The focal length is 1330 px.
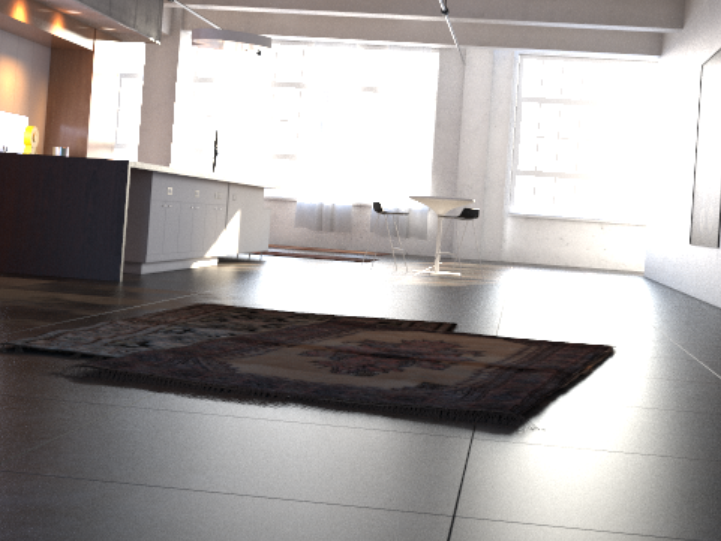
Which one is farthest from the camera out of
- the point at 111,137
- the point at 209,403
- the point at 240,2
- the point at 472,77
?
the point at 472,77

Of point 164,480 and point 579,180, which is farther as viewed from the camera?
point 579,180

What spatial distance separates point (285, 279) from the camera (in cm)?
1255

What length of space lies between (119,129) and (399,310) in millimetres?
16242

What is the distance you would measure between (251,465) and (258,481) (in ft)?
0.66

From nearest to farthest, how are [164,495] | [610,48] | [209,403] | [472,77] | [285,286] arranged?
[164,495]
[209,403]
[285,286]
[610,48]
[472,77]

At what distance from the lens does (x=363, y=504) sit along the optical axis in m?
3.09

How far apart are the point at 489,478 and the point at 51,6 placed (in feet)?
39.8

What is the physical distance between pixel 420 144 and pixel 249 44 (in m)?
8.07

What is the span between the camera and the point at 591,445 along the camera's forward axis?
163 inches

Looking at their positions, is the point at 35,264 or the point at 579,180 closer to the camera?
the point at 35,264

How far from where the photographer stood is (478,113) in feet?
77.5

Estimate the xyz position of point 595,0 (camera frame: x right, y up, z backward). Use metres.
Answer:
(3.21, 3.68, -17.94)

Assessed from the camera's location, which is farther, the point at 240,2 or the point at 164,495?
the point at 240,2

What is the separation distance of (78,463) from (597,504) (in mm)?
1275

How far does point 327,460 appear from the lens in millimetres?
3582

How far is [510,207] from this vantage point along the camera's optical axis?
24.0 metres

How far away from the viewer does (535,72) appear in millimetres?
23884

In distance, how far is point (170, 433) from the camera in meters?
3.82

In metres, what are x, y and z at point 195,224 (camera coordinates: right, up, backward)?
(-1.65, 0.47, -13.26)

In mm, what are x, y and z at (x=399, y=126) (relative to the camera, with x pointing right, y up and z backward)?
(703, 2611, -23942)

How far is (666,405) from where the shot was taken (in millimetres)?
5265

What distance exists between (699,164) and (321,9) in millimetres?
5969
